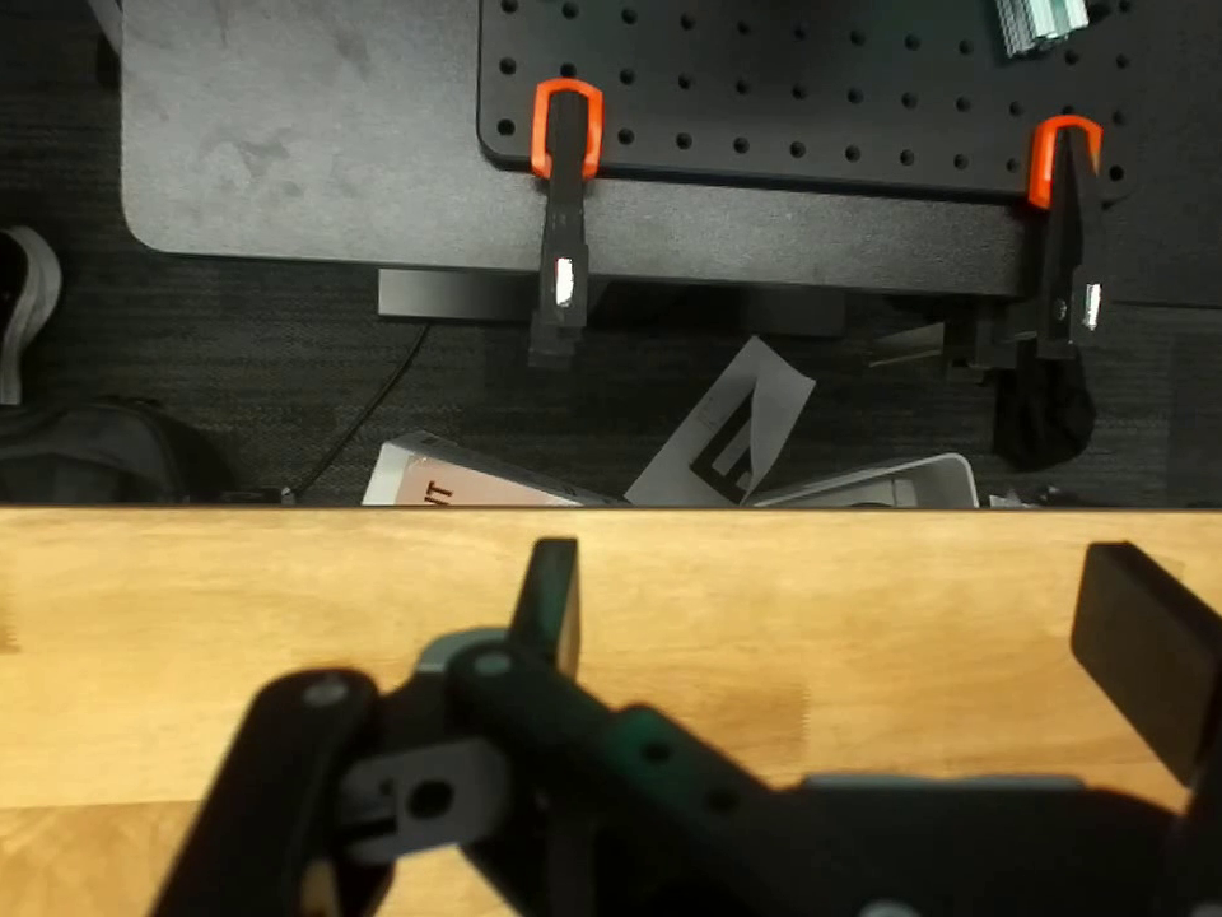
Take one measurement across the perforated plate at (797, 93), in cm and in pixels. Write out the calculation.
Physical size ≈ 35.4 cm
Opposite edges: (479, 99), (1132, 99)
Size in pixels = 1132 − 479 = 653 px
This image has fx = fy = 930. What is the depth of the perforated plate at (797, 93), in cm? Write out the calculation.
Depth = focal length × physical size ÷ size in pixels = 930 × 35.4 ÷ 653 = 50.4 cm
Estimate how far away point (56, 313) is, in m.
1.179
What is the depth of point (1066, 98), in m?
0.509
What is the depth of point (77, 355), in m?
1.183
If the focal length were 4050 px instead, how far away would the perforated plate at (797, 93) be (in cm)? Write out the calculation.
Depth = focal length × physical size ÷ size in pixels = 4050 × 35.4 ÷ 653 = 219.6 cm
